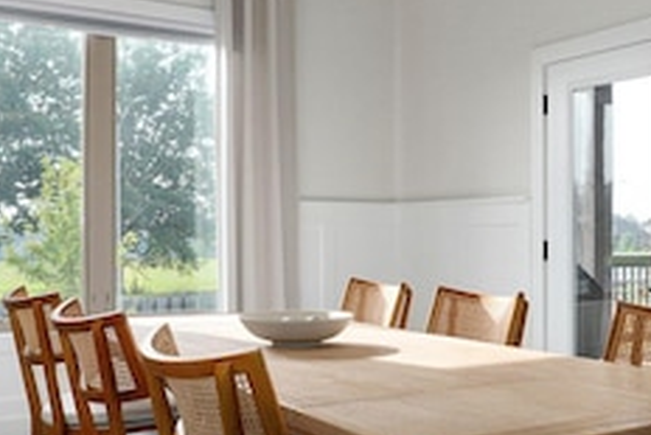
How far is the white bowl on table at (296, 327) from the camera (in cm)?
259.8
